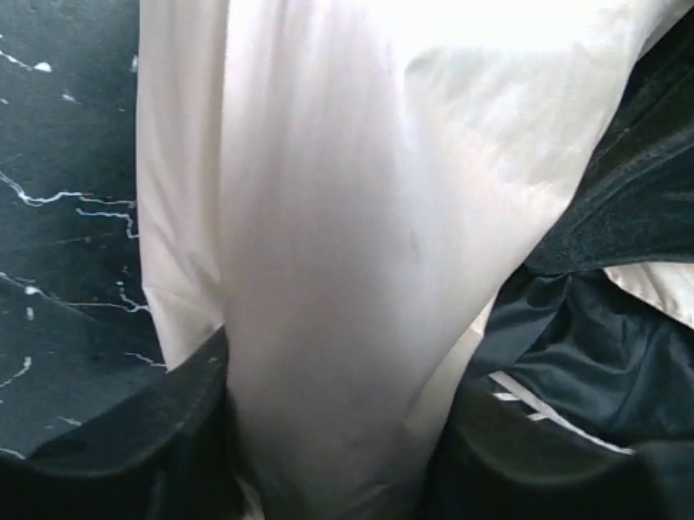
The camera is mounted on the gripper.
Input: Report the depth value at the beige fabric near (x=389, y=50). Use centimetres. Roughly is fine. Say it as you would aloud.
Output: Seven centimetres.
